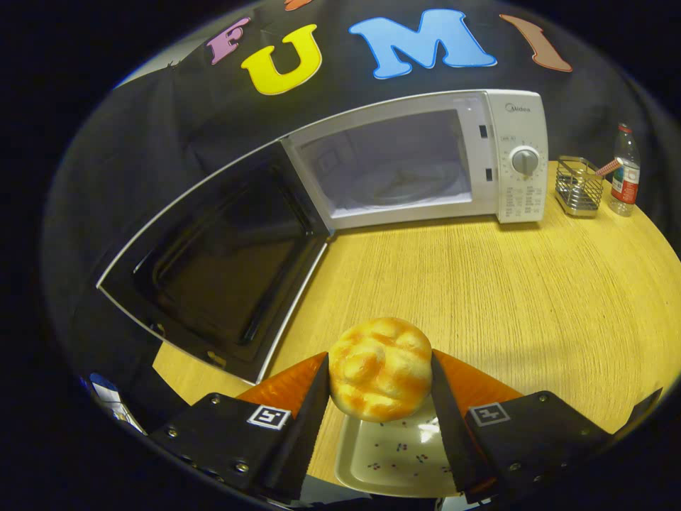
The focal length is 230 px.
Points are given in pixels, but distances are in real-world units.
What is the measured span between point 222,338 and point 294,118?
0.740 metres

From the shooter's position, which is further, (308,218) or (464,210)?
(308,218)

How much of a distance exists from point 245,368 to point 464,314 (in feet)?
0.923

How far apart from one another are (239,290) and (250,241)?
74 millimetres

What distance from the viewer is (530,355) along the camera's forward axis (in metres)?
0.158

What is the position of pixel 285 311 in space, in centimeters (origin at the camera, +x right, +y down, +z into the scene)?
(-8.3, 9.3, 32.6)

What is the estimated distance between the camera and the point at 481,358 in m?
0.189

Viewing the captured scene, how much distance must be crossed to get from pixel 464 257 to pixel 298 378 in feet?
0.948

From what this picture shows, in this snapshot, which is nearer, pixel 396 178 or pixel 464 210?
pixel 464 210

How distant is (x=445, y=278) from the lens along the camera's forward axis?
0.289 m

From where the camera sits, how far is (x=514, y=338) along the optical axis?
0.183 meters

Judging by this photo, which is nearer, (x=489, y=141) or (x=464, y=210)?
(x=489, y=141)

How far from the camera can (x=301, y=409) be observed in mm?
77

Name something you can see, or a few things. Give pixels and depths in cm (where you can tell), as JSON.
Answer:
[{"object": "wooden table", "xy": [523, 298], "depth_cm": 21.0}, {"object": "bread roll", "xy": [380, 367], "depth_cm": 10.7}, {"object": "clear plastic bottle", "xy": [625, 170]}, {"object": "small wire basket", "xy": [578, 186]}, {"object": "glass turntable", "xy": [403, 186]}, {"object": "round dial", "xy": [525, 160], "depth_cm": 20.4}]

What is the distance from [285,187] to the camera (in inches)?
14.06

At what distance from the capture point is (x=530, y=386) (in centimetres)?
13.4

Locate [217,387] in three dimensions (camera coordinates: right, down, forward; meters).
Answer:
(-0.236, 0.260, 0.306)

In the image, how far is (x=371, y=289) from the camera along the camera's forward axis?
0.335 meters
